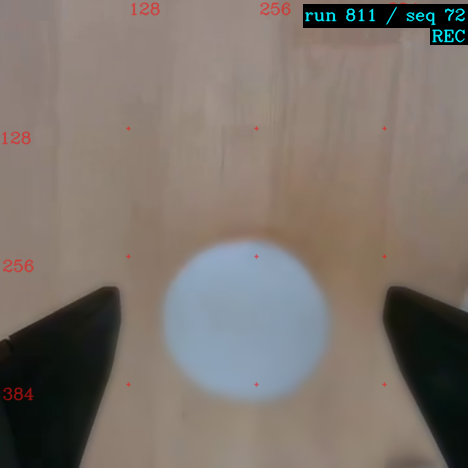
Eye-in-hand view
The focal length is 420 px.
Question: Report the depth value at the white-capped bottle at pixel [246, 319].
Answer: 0.12 metres

